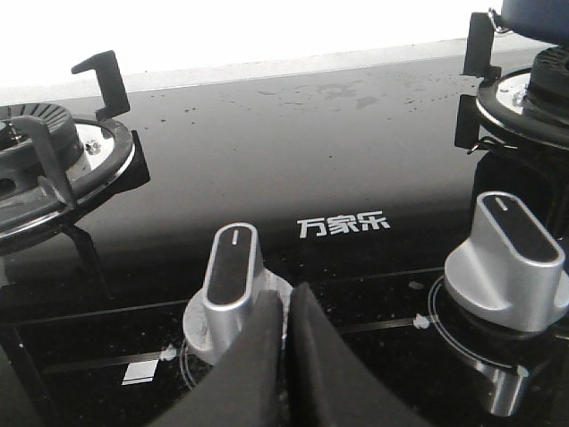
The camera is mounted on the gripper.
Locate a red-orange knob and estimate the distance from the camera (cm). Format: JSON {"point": null, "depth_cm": null}
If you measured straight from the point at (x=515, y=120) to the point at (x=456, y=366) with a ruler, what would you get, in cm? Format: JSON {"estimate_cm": 21.1}
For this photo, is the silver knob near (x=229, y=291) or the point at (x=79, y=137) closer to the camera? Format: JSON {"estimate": "silver knob near (x=229, y=291)"}
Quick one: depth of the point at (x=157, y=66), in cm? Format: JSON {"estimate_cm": 54.8}
